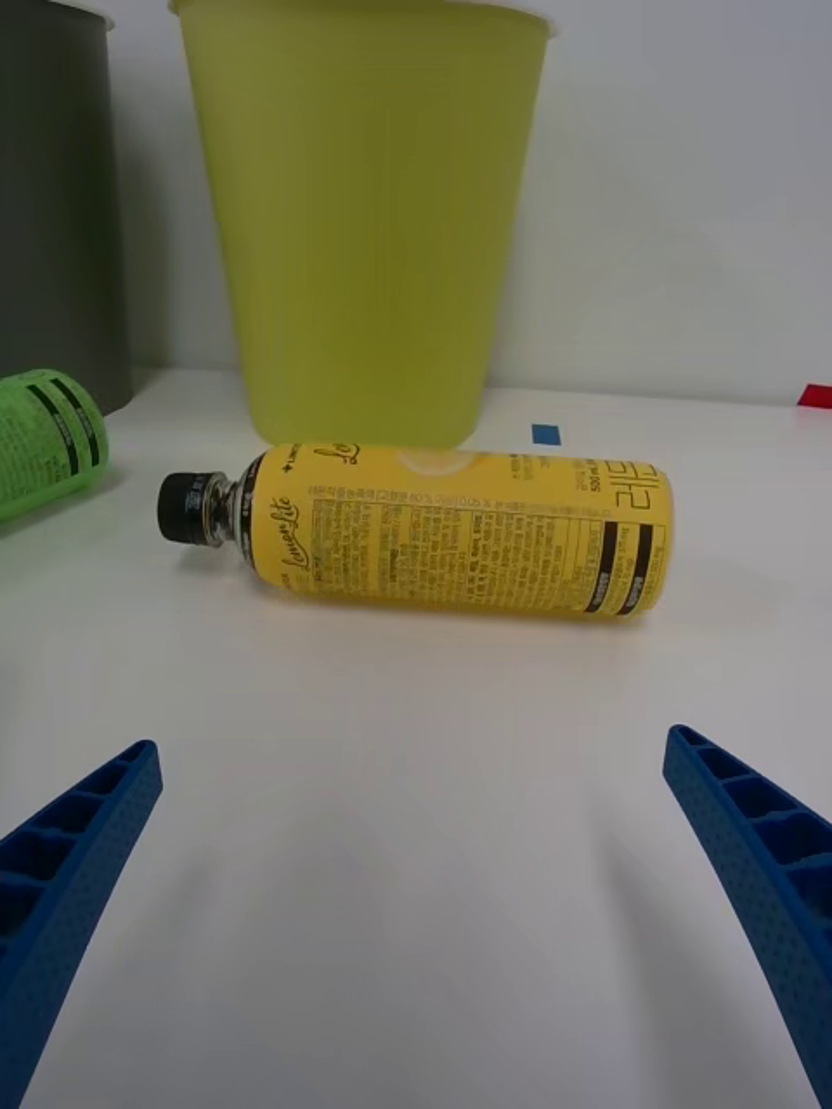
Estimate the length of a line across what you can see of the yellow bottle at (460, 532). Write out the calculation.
Physical size ≈ 20.4 cm
Edge pixels: (159, 515), (671, 544)
Size in pixels = sqrt((671 - 159)^2 + (544 - 515)^2) = 513 px
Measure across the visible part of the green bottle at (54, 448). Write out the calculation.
Physical size ≈ 6.6 cm
Edge pixels: (54, 371), (54, 501)
Size in pixels = 501 - 371 = 130 px
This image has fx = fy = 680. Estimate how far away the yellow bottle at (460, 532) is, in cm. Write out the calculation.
Distance from the camera = focal length * physical size / size in pixels = 680 * 20.4 / 513 = 27.0 cm
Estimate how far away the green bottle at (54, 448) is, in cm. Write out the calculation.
Distance from the camera = focal length * physical size / size in pixels = 680 * 6.6 / 130 = 34.5 cm
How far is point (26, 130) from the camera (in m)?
0.36
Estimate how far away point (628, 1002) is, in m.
0.16
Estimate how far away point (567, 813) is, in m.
0.21
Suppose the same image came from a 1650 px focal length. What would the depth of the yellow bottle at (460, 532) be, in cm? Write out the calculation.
Distance from the camera = focal length * physical size / size in pixels = 1650 * 20.4 / 513 = 65.6 cm
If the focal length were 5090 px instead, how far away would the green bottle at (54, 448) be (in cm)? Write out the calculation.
Distance from the camera = focal length * physical size / size in pixels = 5090 * 6.6 / 130 = 258.4 cm
